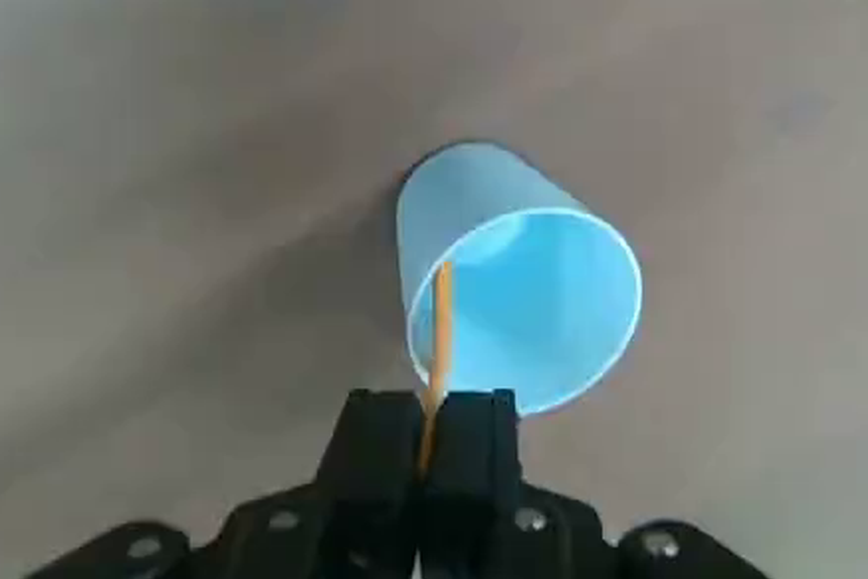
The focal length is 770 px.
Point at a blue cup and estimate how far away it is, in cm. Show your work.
Position in the image: (547, 280)
Edge pixels: (397, 212), (607, 368)
Size in pixels = sqrt((607 - 397)^2 + (368 - 212)^2) = 262 px
Real size ≈ 9.2 cm
Depth = focal length * real size / size in pixels = 770 * 9.2 / 262 = 27.0 cm
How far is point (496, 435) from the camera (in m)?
0.13
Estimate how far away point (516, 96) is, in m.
0.30
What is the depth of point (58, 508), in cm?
31.2
